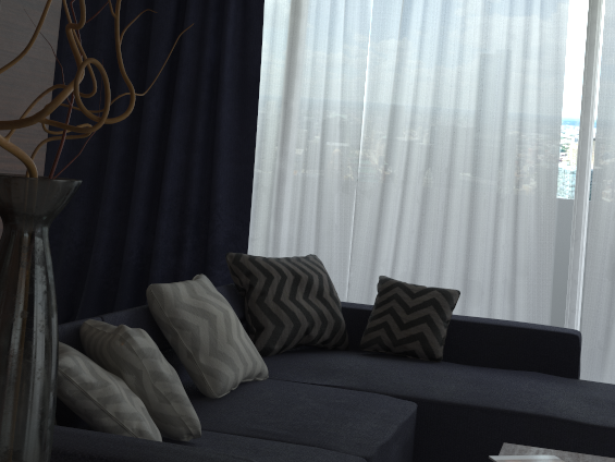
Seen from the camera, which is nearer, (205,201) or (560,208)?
(560,208)

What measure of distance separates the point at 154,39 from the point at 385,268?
1889mm

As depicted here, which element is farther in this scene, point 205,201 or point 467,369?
point 205,201

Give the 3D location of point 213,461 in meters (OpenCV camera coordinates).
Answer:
(-0.19, 0.49, 2.14)

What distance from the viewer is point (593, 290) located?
16.4ft

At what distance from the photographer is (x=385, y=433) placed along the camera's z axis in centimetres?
328

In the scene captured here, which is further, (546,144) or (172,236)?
(172,236)

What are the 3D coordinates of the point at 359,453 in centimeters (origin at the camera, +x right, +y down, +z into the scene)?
(16, 68, 305)

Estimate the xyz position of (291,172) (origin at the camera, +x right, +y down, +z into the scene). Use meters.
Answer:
(-0.09, -0.33, 5.52)

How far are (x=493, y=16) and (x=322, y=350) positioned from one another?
6.65 ft

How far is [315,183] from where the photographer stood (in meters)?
5.51

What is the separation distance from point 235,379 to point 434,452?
851 millimetres

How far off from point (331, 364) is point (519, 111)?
183 centimetres

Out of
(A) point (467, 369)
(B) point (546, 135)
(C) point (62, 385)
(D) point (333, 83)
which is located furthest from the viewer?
(D) point (333, 83)

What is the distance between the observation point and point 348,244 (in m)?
5.42

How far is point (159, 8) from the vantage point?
18.4 feet

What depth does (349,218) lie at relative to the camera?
542cm

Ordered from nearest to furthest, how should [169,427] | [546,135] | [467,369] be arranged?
1. [169,427]
2. [467,369]
3. [546,135]

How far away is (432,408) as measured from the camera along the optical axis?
12.5ft

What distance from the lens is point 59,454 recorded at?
2.17 meters

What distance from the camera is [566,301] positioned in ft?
17.0

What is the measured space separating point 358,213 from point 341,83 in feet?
2.42

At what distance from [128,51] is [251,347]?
2.54m
